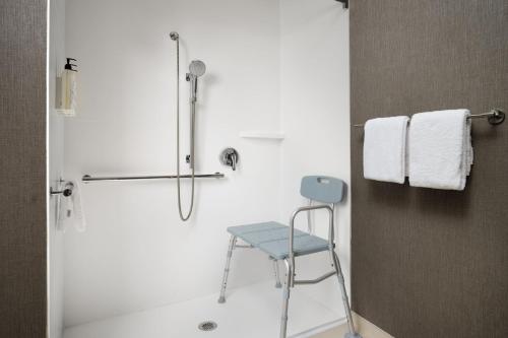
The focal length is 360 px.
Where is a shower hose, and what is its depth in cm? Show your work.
Pixel: (178, 148)
Endpoints: (178, 39), (186, 219)
Size in pixels = sqrt((186 - 178)**2 + (219 - 39)**2) = 180 px
True size ~ 118.0 cm
Depth = focal length * true size / size in pixels = 360 * 118.0 / 180 = 236.0 cm
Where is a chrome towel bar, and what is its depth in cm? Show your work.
Pixel: (491, 117)
Endpoints: (353, 125), (505, 117)
Size in pixels = sqrt((505 - 353)**2 + (125 - 117)**2) = 152 px
True size ~ 59.7 cm
Depth = focal length * true size / size in pixels = 360 * 59.7 / 152 = 141.4 cm
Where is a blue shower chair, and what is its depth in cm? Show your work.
Pixel: (296, 243)
Endpoints: (279, 336), (326, 178)
Size in pixels = sqrt((326 - 279)**2 + (336 - 178)**2) = 165 px
True size ~ 95.6 cm
Depth = focal length * true size / size in pixels = 360 * 95.6 / 165 = 208.6 cm
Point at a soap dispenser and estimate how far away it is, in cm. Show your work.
Pixel: (68, 89)
Endpoints: (66, 115), (70, 58)
Size in pixels = sqrt((70 - 66)**2 + (115 - 58)**2) = 57 px
True size ~ 25.0 cm
Depth = focal length * true size / size in pixels = 360 * 25.0 / 57 = 157.9 cm
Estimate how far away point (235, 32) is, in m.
2.489
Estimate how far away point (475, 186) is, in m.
1.470
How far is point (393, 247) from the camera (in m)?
1.802
